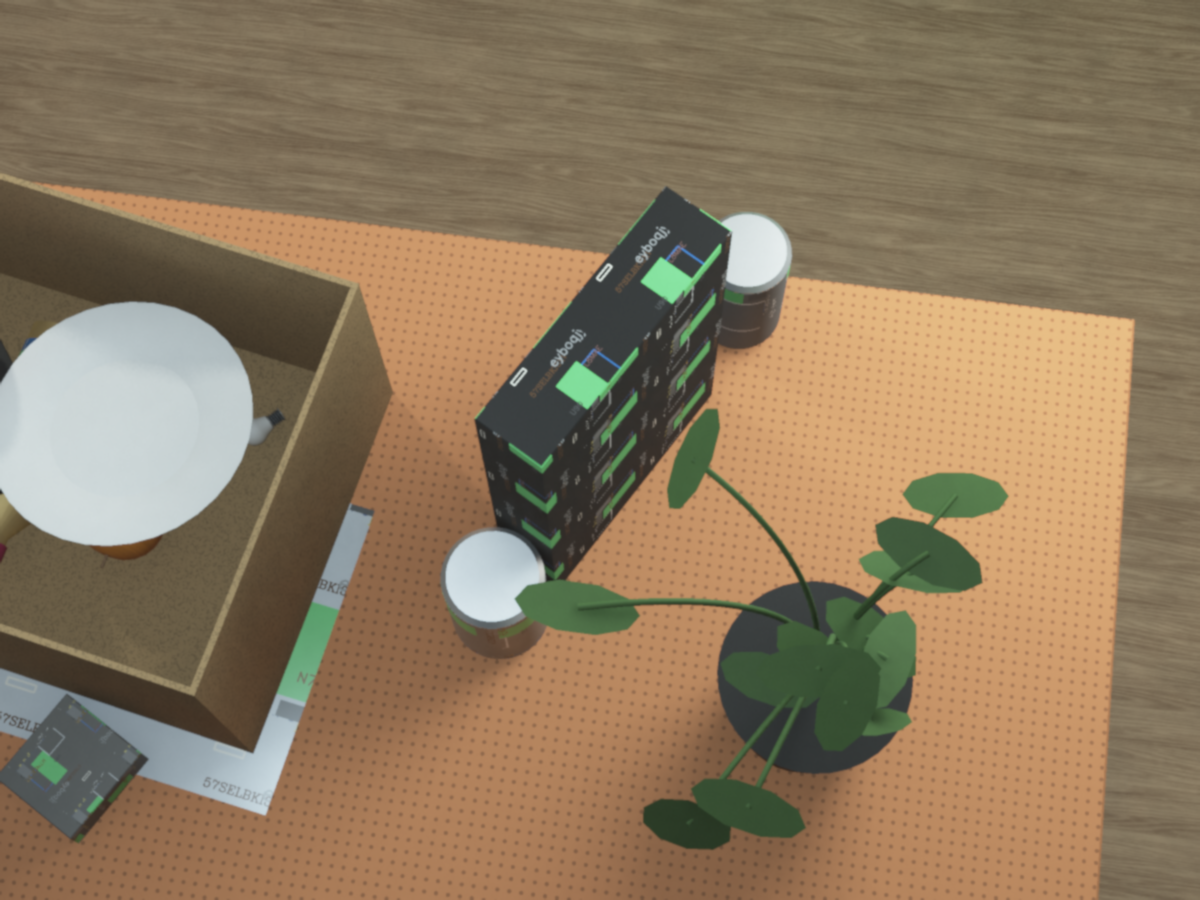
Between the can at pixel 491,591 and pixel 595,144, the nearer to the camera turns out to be the can at pixel 491,591.
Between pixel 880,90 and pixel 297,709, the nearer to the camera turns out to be pixel 297,709.
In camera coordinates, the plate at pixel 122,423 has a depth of 1.4 metres.
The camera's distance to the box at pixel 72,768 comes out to 1.5 metres.
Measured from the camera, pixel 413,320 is 1.6 metres away.
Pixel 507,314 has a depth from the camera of 1.6 metres.
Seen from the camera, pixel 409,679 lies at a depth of 1.5 metres.
